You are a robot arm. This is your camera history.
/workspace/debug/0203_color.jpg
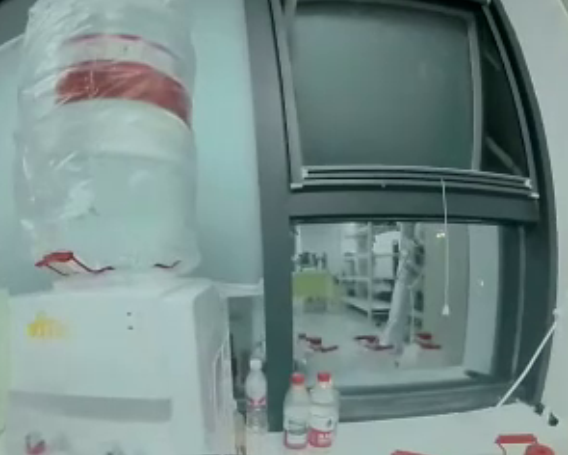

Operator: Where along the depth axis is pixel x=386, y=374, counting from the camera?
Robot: 1073 mm
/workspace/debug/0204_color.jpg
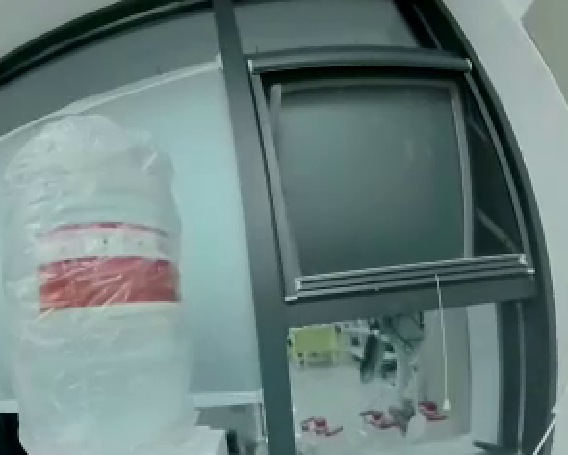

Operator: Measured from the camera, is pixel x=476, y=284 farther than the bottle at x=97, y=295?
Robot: yes
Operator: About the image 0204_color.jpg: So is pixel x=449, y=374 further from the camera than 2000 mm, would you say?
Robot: no
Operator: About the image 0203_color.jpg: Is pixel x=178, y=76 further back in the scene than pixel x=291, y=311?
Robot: no
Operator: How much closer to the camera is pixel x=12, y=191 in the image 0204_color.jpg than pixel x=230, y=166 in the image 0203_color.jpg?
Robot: 625 mm
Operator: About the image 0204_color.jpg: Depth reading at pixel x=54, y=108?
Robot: 1136 mm
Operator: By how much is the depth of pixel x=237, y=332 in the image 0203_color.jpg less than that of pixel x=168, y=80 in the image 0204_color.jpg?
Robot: 227 mm
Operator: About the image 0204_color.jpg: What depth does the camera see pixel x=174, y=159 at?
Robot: 1011 mm
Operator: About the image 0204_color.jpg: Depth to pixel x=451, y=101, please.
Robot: 1199 mm
